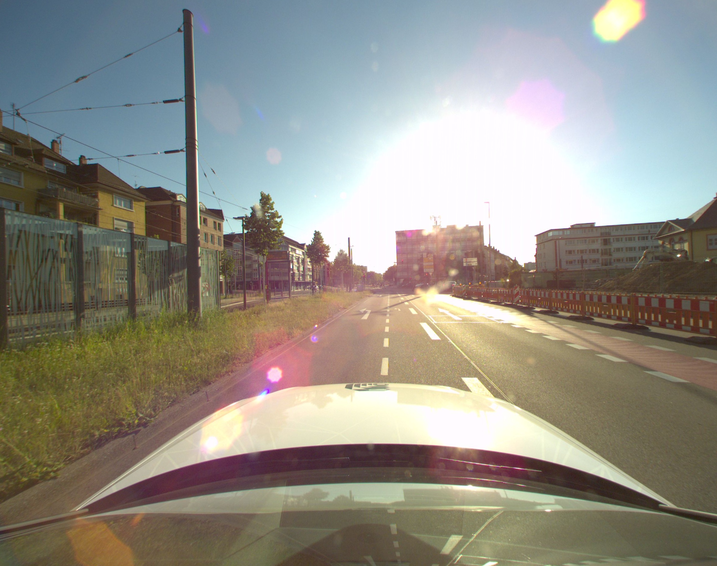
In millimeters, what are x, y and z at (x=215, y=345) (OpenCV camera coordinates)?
(-3237, 1373, 5846)

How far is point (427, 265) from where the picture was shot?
51319 mm

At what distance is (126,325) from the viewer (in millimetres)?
6546

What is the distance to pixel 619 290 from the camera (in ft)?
63.8

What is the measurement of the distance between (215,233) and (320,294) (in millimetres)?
46838

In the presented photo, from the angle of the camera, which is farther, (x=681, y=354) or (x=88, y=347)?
(x=681, y=354)

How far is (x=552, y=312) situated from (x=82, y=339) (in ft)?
54.7

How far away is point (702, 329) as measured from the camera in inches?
271

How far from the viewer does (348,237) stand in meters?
39.9

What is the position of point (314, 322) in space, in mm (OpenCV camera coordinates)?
(-1771, 1443, 9652)

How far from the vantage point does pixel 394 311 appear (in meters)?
14.5

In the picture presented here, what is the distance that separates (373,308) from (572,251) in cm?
8681

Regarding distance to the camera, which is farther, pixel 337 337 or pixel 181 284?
pixel 181 284

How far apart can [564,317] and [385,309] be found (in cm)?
820

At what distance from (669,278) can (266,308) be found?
970 inches

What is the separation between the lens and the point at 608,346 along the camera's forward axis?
245 inches

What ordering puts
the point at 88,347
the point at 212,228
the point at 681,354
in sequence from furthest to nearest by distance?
the point at 212,228 → the point at 681,354 → the point at 88,347

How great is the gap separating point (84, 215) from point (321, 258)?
1331 inches

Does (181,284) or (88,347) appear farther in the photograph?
(181,284)

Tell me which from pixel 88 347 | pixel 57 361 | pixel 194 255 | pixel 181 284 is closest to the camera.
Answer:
pixel 57 361

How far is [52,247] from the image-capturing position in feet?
18.2

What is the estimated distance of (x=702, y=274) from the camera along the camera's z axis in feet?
51.8

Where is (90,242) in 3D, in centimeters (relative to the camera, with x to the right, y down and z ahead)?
(-639, -90, 627)
